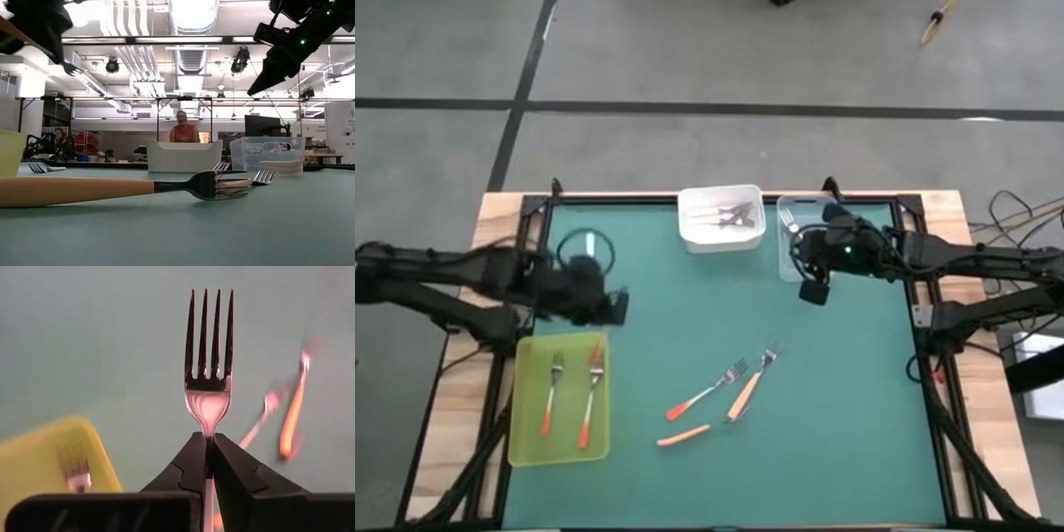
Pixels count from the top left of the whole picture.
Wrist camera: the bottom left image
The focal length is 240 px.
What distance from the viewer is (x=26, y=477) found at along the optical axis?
24.0cm

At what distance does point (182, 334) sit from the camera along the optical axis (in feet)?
0.965

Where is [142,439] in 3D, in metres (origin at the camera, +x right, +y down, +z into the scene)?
(-0.042, 0.048, 0.289)

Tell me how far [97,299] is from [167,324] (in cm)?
8.0

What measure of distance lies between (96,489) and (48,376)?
13.3cm

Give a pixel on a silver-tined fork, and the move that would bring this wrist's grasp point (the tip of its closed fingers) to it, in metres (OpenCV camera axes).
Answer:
[208, 404], offset (-0.001, -0.018, -0.005)

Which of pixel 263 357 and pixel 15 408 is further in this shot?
pixel 263 357

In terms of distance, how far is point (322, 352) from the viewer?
0.409m

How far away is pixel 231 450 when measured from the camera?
8.4 centimetres

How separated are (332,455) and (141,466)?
39.2 centimetres

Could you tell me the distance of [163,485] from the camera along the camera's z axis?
0.061 meters

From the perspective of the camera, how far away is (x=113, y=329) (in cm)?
26.0

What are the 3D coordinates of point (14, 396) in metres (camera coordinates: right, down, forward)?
(-0.153, -0.002, 0.230)

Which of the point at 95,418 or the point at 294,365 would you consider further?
the point at 294,365

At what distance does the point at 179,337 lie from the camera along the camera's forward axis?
29.3 centimetres

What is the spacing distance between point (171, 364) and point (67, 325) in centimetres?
11.8

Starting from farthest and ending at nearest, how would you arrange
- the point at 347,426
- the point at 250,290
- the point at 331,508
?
the point at 347,426 > the point at 250,290 > the point at 331,508

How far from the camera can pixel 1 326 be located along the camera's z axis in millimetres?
219
